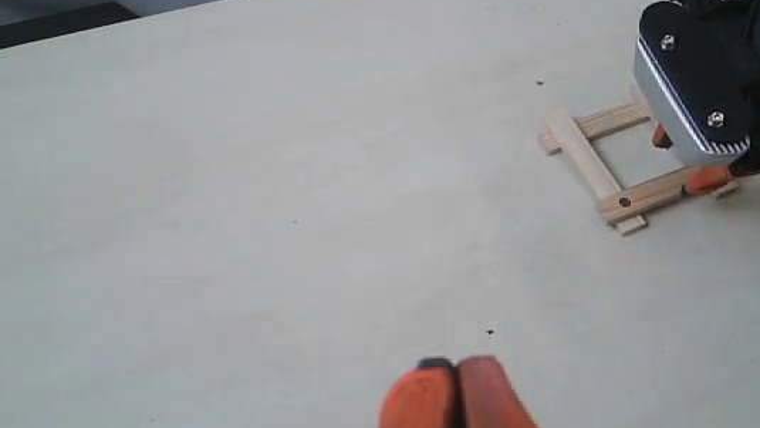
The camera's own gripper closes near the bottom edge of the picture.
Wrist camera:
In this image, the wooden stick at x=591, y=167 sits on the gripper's right.
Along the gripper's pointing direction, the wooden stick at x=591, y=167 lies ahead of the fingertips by 38.5 cm.
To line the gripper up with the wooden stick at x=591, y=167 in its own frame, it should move 9.8 cm to the right and 6.8 cm down.
